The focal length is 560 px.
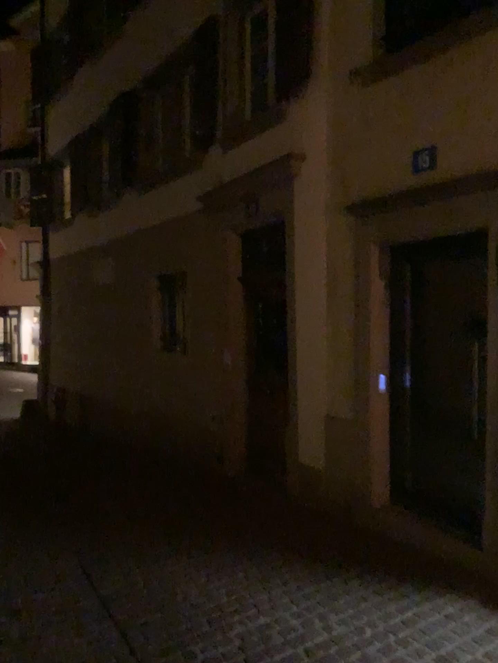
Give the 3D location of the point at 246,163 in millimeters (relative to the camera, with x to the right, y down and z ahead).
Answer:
(-13, -1393, 4812)

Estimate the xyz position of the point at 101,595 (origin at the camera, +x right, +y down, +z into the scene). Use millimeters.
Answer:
(-897, 1662, 3408)

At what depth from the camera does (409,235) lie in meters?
3.80

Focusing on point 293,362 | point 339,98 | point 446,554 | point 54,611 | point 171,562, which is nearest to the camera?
point 54,611

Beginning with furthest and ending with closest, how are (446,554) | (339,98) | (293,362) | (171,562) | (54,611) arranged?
(293,362) > (339,98) > (171,562) > (446,554) > (54,611)

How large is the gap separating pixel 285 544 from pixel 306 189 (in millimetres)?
2772

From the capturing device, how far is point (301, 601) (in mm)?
3166

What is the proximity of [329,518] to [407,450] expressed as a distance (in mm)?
884

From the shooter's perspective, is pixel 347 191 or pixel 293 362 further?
pixel 293 362

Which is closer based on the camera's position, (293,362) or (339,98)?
(339,98)

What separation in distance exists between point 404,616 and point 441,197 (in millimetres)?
2466

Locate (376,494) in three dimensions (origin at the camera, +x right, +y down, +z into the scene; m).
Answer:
(0.96, 1.28, 4.18)

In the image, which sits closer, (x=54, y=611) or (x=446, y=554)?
(x=54, y=611)

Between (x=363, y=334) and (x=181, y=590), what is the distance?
7.16 ft

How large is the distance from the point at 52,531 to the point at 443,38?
15.0ft

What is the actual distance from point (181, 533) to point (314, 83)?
3692 millimetres

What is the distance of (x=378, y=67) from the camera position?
12.9 ft

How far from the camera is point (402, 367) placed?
4027mm

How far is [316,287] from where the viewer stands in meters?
4.62

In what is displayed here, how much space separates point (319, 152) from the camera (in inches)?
178

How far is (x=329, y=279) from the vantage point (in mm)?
4379

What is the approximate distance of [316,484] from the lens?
462cm

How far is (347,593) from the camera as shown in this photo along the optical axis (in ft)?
10.6
